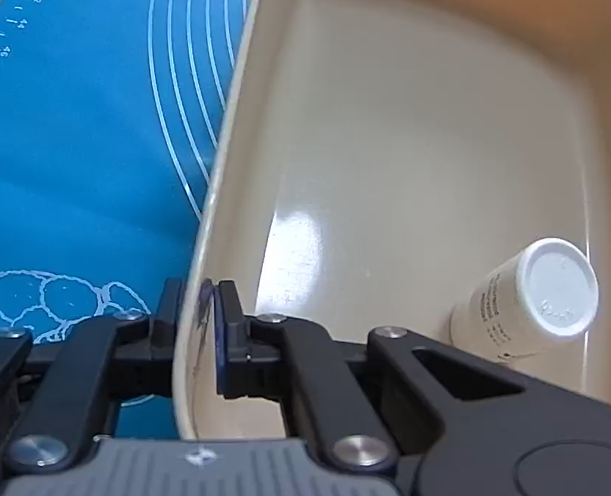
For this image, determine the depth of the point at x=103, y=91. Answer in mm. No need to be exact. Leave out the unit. 238
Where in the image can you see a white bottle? x=525, y=302
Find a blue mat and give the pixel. x=70, y=93
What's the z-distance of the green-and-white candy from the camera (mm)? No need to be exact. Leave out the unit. Green-and-white candy not visible.
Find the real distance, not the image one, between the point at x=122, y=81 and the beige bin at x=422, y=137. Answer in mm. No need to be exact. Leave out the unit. 150
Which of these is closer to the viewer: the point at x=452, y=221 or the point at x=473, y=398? point at x=473, y=398
